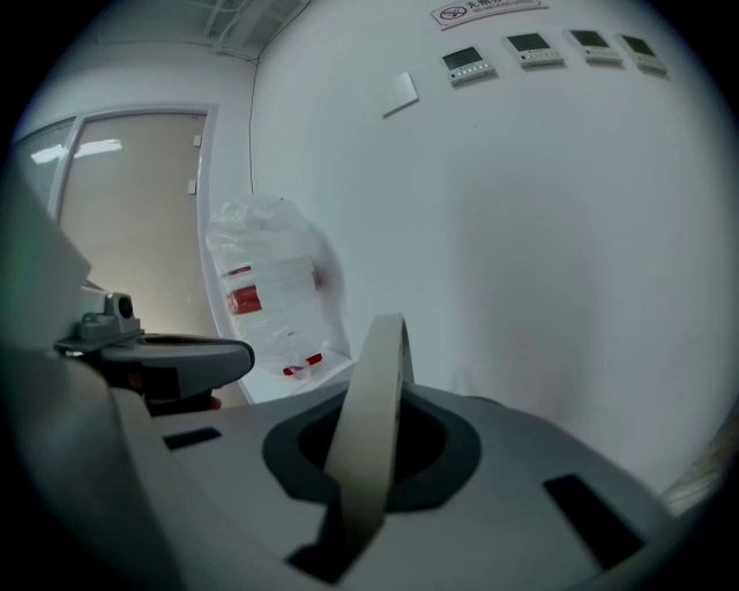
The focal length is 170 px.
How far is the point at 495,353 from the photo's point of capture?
0.853 feet

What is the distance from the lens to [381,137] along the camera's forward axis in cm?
28.9

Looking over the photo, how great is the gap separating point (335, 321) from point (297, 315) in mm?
140

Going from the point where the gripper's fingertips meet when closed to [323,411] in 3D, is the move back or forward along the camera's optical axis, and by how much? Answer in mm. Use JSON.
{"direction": "back", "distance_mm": 47}

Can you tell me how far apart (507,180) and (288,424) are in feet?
1.145

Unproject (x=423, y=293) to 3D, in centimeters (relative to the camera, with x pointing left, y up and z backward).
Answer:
(-9.8, 0.3, -32.6)

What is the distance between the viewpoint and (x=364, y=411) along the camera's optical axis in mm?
62

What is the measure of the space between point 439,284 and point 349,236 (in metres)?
0.242

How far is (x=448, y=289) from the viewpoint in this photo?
29.3 centimetres

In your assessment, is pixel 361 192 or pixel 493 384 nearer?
pixel 493 384

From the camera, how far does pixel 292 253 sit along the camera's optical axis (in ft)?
1.246

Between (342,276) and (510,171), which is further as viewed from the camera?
(342,276)

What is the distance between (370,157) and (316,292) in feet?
1.188

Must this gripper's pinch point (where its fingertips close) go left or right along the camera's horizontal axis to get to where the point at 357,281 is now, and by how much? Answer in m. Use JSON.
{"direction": "left", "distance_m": 0.030}

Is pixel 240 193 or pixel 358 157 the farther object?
pixel 240 193

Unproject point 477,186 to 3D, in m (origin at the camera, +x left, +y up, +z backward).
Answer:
(-0.166, 0.173, -0.221)

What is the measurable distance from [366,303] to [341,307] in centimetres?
9.9

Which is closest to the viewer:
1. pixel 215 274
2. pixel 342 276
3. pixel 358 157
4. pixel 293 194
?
pixel 358 157

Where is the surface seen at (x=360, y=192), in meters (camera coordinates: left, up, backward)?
(0.026, 0.234, -0.356)

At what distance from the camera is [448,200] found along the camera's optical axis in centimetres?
25.5

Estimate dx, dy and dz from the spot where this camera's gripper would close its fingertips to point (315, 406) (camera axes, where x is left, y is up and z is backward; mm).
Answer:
(16, 7, 45)

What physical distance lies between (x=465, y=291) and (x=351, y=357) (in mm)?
378

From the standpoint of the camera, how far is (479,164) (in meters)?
0.208

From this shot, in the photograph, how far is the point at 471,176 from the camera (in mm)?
221

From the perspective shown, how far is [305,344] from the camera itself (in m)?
0.406

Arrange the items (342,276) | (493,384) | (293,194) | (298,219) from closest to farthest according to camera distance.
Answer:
(493,384) < (298,219) < (342,276) < (293,194)

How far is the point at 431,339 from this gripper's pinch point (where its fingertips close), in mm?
264
